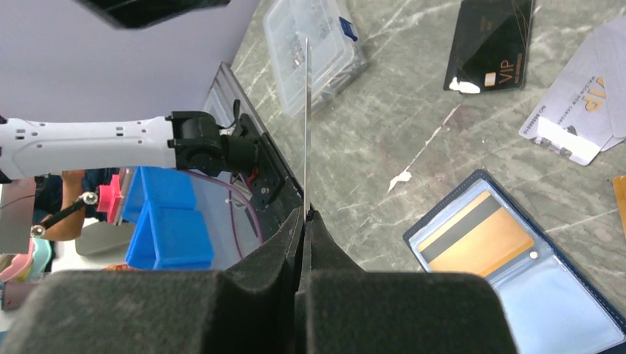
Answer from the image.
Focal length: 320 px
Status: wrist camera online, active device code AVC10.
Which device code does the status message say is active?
AVC10
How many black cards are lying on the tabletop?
Just one
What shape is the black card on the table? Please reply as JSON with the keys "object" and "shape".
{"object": "black card", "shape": "rectangle"}
How far does the spot located at (476, 240) sit from the spot located at (491, 44)? Answer in a sentence.
In the real scene, the spot located at (491, 44) and the spot located at (476, 240) are separated by 17.5 centimeters, point to point.
When you look at this picture and think about how far things are from the camera, which would you say is nearer, the point at (355, 167) or the spot located at (583, 118)? Answer in a sentence.
Between the point at (355, 167) and the spot located at (583, 118), the one more in the foreground is the spot located at (583, 118).
How far away does the spot located at (491, 44) sit from the point where this was shot? Answer in a sentence.
The depth of the spot located at (491, 44) is 28.7 centimeters.
Find the distance between the spot located at (583, 118) and the spot located at (347, 29). Answer in a sentence.
The Euclidean distance from the spot located at (583, 118) to the spot located at (347, 29) measures 25.5 centimeters.
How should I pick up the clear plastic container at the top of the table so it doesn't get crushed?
Gently, by its sides
